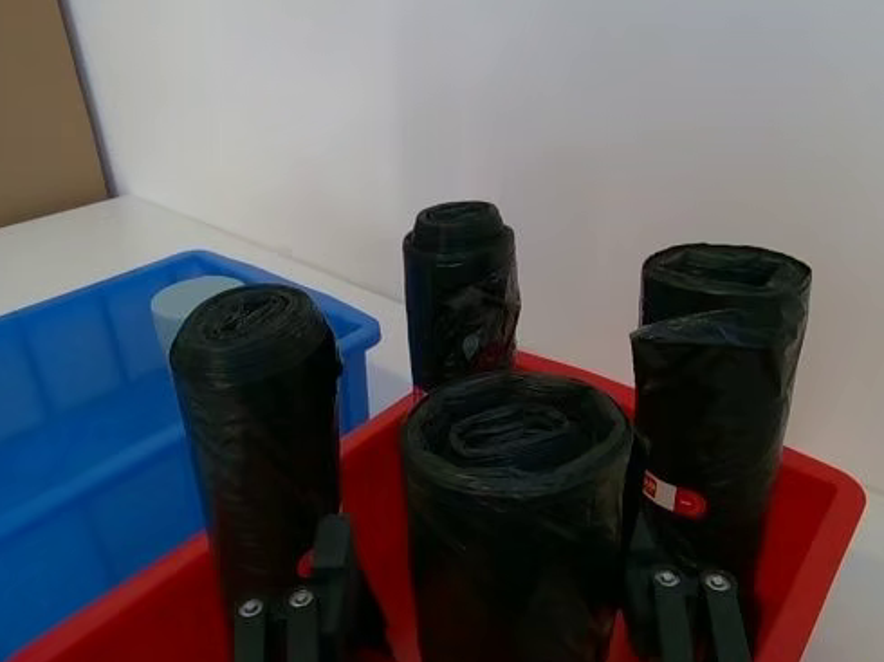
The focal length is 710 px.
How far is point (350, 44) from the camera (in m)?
0.472
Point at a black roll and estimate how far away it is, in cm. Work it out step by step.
Location: (515, 459)
Endpoints: (410, 526), (623, 526)
Size in pixels = 623 − 410 = 213 px
Actual size ≈ 4.5 cm
Depth = focal length × actual size / size in pixels = 710 × 4.5 / 213 = 15.0 cm
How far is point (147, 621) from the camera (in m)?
0.224
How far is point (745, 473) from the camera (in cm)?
21.3
